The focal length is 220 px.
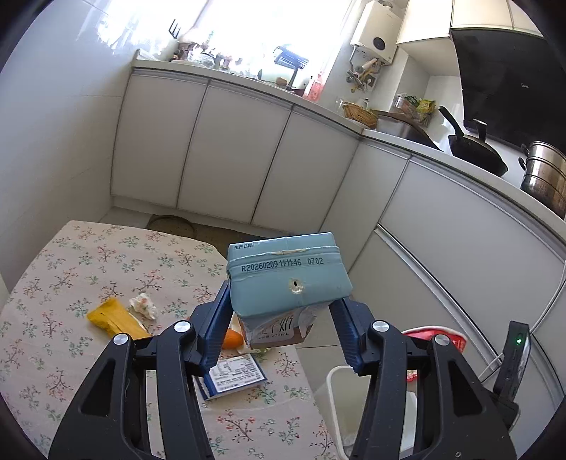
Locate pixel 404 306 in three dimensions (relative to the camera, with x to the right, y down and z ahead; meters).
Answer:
(0.417, 0.257, 0.633)

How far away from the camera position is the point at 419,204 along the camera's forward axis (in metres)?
0.657

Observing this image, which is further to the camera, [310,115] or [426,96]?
[426,96]

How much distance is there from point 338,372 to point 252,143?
3.048 feet

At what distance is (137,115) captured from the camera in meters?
0.725

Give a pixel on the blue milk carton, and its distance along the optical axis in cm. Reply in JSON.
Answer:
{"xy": [286, 279], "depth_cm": 8.9}

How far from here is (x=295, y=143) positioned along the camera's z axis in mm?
982

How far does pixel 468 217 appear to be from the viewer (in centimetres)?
46.7

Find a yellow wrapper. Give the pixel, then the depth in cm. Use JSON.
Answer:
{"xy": [109, 316], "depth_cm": 25.3}

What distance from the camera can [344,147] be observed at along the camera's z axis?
3.417 feet

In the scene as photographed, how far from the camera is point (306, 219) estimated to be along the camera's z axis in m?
1.220

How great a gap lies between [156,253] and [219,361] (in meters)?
0.291

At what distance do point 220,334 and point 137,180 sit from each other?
1.096m

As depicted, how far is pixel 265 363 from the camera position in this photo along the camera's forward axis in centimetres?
33.0

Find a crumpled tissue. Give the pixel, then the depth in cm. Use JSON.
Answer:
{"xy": [143, 305], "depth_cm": 30.7}

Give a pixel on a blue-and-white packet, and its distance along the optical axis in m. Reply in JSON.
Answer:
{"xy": [233, 373], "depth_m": 0.276}

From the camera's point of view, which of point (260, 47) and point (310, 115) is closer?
point (310, 115)

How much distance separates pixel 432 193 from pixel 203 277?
73.8cm

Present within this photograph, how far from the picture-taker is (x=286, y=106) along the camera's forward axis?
88.2 cm

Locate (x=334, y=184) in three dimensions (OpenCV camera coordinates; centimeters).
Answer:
(27.7, -25.2, 114.0)

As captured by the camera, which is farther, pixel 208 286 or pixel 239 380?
pixel 208 286

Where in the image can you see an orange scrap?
[231, 337]
